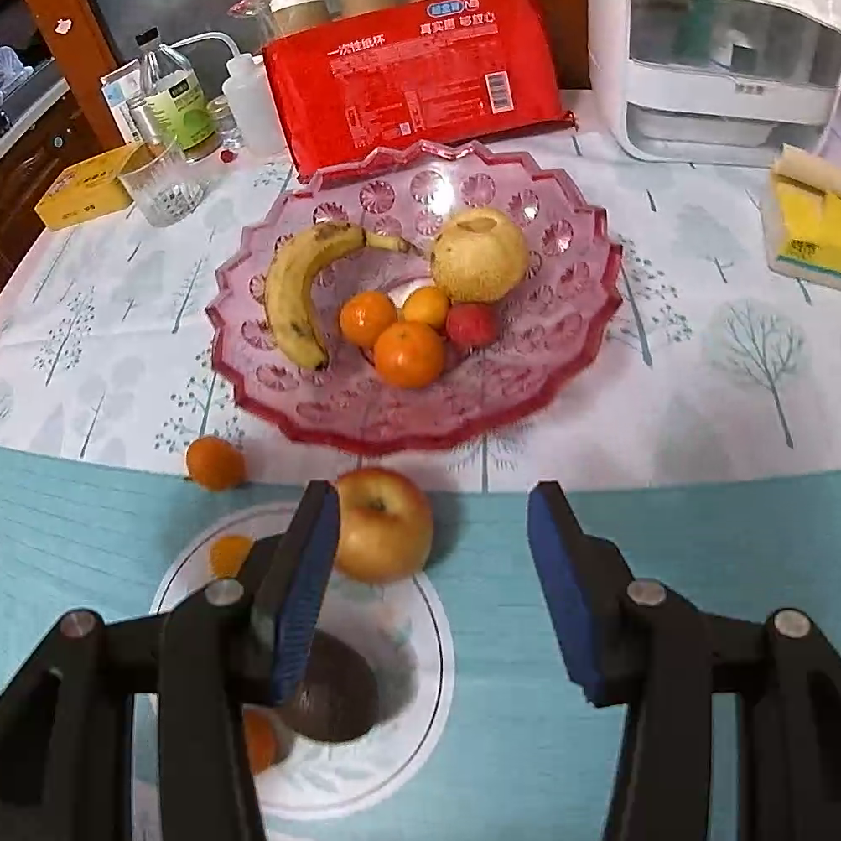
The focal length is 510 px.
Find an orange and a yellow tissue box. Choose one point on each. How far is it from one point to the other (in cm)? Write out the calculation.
Orange: at (410, 352), depth: about 32.4 cm
Yellow tissue box: at (819, 238), depth: about 31.6 cm
Difference in the image plane: about 33.7 cm
Depth difference = 32.4 - 31.6 = 0.8 cm
Total distance = sqrt(difference in the image plane^2 + depth difference^2) = sqrt(33.7^2 + 0.8^2) = 33.7 cm
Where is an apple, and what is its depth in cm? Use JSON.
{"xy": [381, 507], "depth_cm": 25.7}
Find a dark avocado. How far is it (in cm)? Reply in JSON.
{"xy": [335, 704], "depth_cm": 20.0}
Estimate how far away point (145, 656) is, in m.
0.064
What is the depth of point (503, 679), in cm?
23.8
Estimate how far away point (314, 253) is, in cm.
36.0
